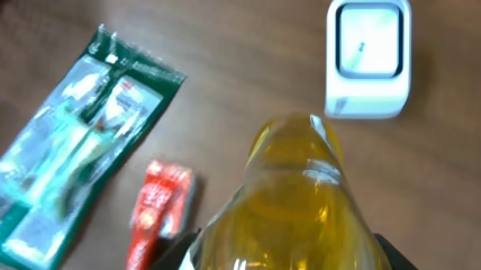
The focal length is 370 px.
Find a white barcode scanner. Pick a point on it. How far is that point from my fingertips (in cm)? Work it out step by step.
Where the fingertips would meet: at (283, 251), depth ≈ 9.5 cm
White barcode scanner: at (369, 12), depth ≈ 38.7 cm
Ahead = object depth − fingertip depth = 38.7 − 9.5 = 29.2 cm
Right of the fingertips ≈ 9.1 cm
Down from the fingertips ≈ -14.6 cm
Total distance = √(ahead² + right² + down²) = √(29.2² + 9.1² + (-14.6)²) = 33.9 cm
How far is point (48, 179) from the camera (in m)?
0.43
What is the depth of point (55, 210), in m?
0.41
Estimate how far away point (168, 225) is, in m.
0.40
